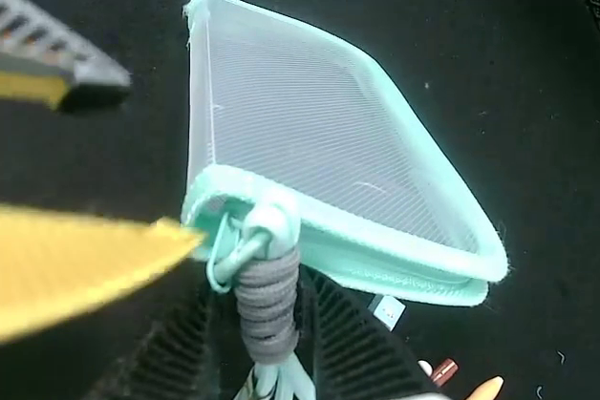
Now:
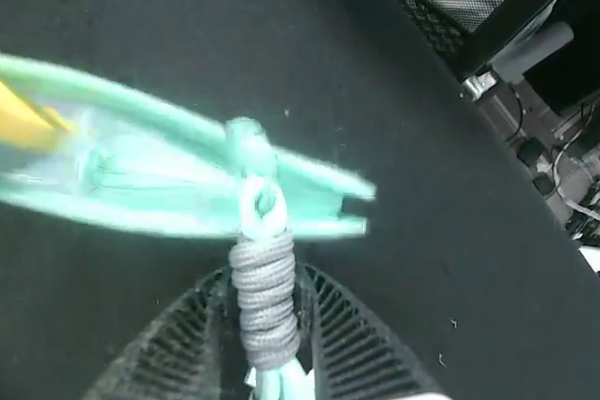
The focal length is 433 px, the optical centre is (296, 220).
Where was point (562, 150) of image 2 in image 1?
out of view
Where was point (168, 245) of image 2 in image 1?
hidden
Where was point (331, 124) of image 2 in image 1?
[474, 110]
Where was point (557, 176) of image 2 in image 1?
out of view
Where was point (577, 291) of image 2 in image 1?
out of view
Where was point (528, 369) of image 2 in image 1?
out of view
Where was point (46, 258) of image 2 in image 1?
[156, 206]
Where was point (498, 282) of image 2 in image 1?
out of view
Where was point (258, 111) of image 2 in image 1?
[397, 81]
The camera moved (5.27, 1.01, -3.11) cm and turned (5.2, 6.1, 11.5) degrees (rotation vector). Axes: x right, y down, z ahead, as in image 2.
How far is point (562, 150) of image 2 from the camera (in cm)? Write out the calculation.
Match in image 1: out of view, so can't triangulate
Depth by eye ≈ 148.9 cm
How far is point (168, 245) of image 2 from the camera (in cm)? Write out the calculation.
Match in image 1: hidden, so can't triangulate
Depth by eye ≈ 30.8 cm
